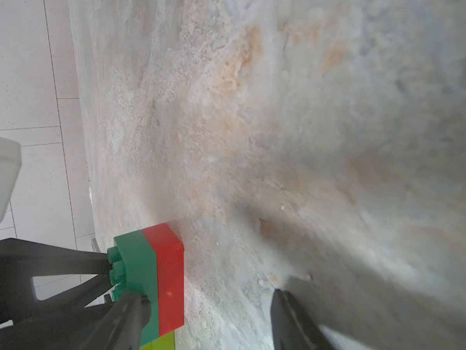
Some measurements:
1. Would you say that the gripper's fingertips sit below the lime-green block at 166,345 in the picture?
No.
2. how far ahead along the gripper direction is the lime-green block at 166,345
Close to 6 centimeters.
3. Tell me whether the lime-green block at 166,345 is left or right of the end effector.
Left, as far as I can tell.
